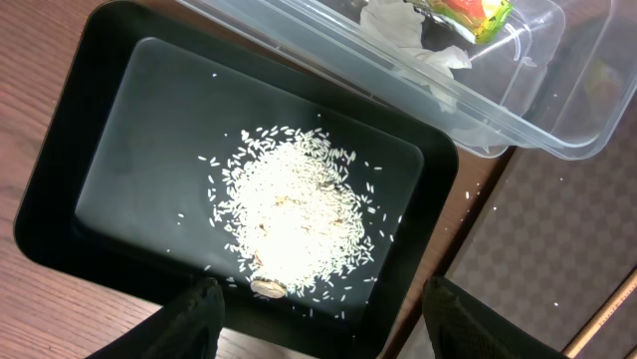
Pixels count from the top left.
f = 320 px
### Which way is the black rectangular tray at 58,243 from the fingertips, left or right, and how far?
Left 7.7 in

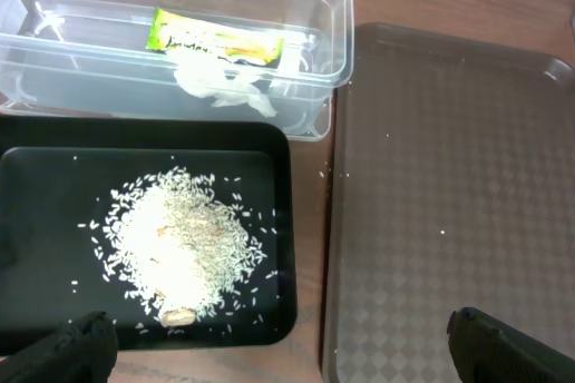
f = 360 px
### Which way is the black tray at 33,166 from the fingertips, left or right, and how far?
Left 8.8 in

